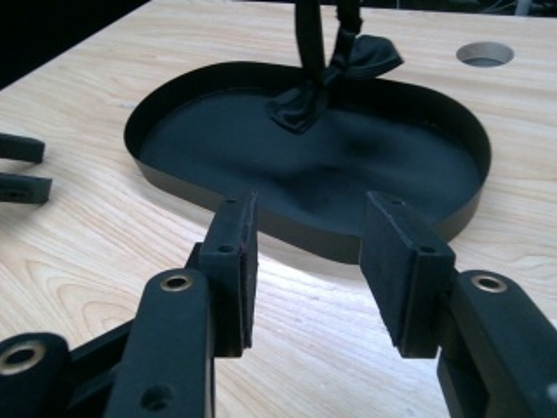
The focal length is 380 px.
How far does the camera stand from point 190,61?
18.13 inches

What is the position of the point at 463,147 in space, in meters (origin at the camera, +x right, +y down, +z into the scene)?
(0.135, -0.045, 0.273)

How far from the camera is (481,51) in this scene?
14.89 inches

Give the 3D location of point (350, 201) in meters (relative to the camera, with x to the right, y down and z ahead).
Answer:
(0.050, -0.005, 0.262)

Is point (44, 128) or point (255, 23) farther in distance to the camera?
point (255, 23)

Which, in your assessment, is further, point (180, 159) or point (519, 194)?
point (180, 159)

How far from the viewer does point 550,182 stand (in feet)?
0.807

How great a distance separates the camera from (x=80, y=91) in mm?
461

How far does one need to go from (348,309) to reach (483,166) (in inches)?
5.12

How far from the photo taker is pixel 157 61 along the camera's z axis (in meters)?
0.477

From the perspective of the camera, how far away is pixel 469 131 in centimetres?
26.3

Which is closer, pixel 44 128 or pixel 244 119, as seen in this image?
pixel 244 119

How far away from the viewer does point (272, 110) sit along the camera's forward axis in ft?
0.852

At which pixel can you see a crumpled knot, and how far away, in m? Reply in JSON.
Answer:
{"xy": [321, 86], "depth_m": 0.256}

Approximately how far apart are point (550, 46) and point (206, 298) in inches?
16.60

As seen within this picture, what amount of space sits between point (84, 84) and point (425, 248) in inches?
20.01

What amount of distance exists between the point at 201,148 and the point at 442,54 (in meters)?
0.253

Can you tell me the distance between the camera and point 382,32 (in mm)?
422
